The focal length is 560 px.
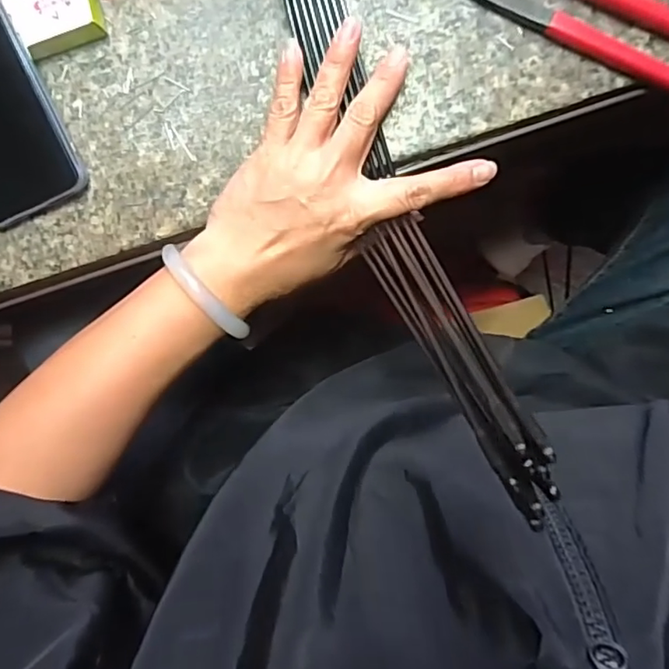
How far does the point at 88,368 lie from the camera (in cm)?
28.3

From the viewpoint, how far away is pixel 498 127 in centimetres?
32.5

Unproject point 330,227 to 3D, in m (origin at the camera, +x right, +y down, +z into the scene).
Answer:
(-0.003, -0.059, 0.304)

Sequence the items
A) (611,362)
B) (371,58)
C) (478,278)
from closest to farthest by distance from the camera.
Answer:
(371,58), (611,362), (478,278)

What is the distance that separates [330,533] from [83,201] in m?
0.24

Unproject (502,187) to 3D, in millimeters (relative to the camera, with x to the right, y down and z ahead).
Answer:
(211, -194, 750)

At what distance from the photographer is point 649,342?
1.469ft

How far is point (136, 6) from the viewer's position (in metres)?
0.32

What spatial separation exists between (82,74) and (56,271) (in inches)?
5.01

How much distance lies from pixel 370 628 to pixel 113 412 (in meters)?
0.16

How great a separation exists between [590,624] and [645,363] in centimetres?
29.8

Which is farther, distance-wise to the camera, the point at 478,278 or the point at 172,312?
the point at 478,278

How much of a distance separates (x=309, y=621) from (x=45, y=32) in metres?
0.34

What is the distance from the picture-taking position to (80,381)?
28.0 centimetres

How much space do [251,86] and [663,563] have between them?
0.968ft

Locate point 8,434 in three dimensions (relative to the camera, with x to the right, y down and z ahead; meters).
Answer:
(-0.168, 0.051, 0.275)

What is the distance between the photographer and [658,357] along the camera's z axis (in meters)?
0.45

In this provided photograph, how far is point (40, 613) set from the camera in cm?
24.2

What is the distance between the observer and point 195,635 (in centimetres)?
21.6

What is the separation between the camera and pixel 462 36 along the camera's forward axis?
31.9 cm

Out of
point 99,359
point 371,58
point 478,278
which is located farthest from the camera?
point 478,278

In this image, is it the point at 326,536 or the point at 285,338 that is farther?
the point at 285,338
